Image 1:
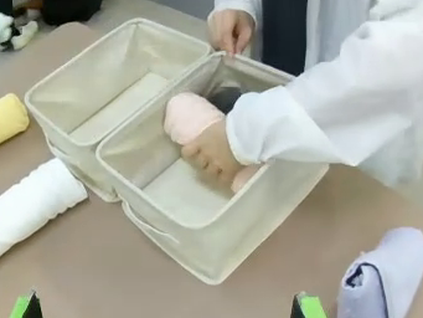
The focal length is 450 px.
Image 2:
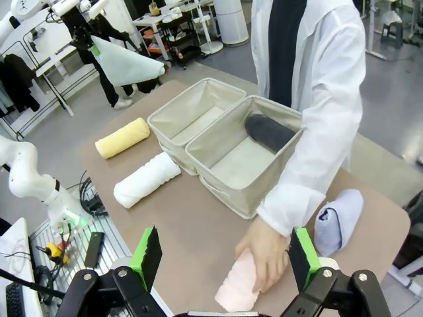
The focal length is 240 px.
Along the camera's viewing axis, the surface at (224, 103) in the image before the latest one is 73.1 centimetres out.
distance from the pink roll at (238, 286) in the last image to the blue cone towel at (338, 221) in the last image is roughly 23.8 centimetres
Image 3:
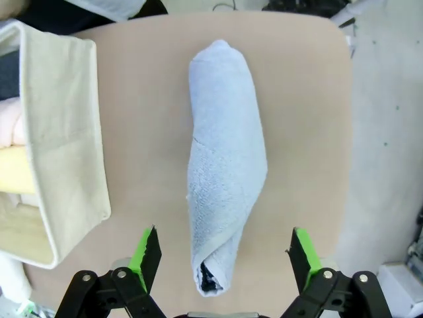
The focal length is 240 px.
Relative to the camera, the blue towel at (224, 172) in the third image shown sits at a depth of 18.4 centimetres.
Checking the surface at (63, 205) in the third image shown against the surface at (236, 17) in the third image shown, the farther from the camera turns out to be the surface at (236, 17) in the third image shown.
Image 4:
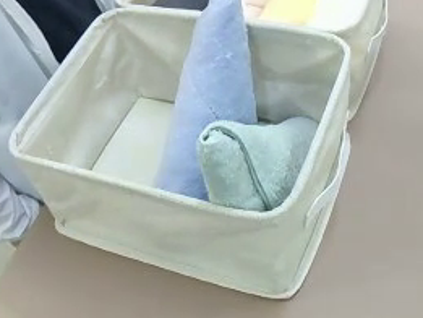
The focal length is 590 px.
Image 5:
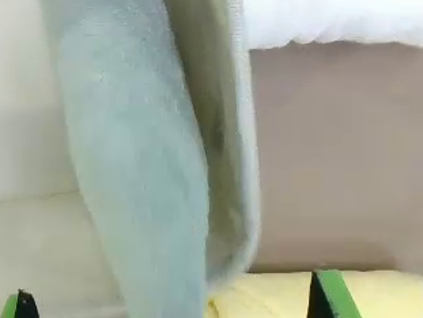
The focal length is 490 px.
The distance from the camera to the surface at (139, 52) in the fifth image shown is 22.0 centimetres.
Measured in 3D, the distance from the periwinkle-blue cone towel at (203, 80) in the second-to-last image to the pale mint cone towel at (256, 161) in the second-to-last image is 11.2 centimetres.
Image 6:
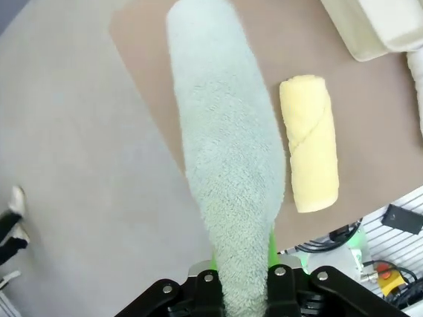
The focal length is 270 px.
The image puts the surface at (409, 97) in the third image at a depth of 111.3 centimetres.
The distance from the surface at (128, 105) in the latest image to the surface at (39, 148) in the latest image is 80.1 centimetres.
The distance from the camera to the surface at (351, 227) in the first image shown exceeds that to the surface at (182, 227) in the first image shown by 12.2 centimetres.
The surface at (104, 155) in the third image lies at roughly 33.3 centimetres from the camera.
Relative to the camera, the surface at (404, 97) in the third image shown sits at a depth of 111.7 centimetres.
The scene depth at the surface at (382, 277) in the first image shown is 41.2 centimetres.
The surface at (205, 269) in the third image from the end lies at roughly 54.8 centimetres from the camera.
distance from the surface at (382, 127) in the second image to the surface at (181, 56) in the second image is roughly 253.5 centimetres
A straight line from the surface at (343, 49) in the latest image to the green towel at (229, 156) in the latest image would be 41.0 centimetres long.
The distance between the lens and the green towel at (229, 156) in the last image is 13.1 centimetres.
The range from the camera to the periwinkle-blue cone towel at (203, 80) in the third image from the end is 54.6 centimetres.
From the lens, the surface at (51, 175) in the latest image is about 164.5 centimetres away.
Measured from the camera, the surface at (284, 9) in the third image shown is 89.4 centimetres away.
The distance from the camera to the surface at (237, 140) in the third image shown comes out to 20.6 centimetres.
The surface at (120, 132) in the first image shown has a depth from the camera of 63.8 centimetres.
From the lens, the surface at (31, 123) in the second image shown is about 337.8 centimetres away.
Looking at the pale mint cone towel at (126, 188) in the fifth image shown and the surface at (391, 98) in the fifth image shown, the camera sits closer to the pale mint cone towel at (126, 188) in the fifth image shown.
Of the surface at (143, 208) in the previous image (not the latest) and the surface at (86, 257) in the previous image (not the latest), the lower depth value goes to the surface at (143, 208) in the previous image (not the latest).
